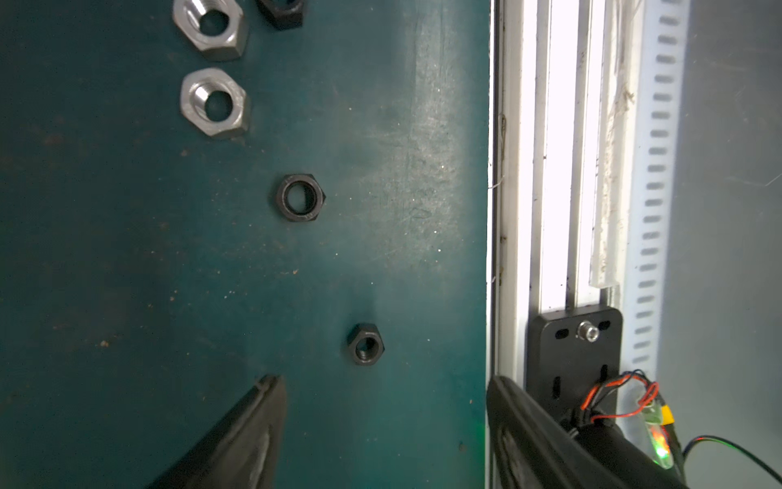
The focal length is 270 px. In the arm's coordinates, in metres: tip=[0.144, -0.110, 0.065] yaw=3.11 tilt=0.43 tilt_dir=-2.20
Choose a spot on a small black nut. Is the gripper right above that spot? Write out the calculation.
Small black nut: at (365, 349)
Going straight down, the gripper lands at: (362, 326)
Offset right in the image ≈ 0.002 m
Offset up in the image ≈ -0.014 m
Image right, in the arm's axes = (cos(yaw), sin(yaw)) = (cos(3.11), sin(3.11)) = (-1.000, 0.032)
Image up, in the arm's axes = (-sin(yaw), cos(yaw)) = (-0.032, -1.000)
Move = offset right · image right + offset up · image up = 0.002 · (-1.000, 0.032) + (-0.014) · (-0.032, -1.000) = (-0.002, 0.014) m
New position = tip + move = (0.144, -0.110) + (-0.002, 0.014) = (0.142, -0.096) m
Length of the move = √((-0.002)² + 0.014²) = 0.014 m
Lined up (within 0.02 m)? 0.014 < 0.02, so yes
